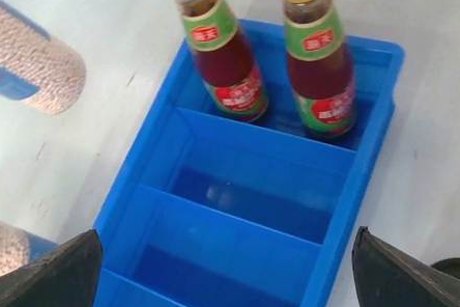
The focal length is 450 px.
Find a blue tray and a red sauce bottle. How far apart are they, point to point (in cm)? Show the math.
Blue tray: at (242, 205), depth: about 43.5 cm
Red sauce bottle: at (218, 42), depth: about 34.5 cm
Gap across the image: about 13.1 cm
Depth gap = 43.5 - 34.5 = 9.0 cm
Straight-line distance = sqrt(gap across the image^2 + depth gap^2) = sqrt(13.1^2 + 9.0^2) = 15.9 cm
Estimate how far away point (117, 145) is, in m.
0.511
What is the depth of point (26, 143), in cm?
55.3
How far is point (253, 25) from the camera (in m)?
0.405
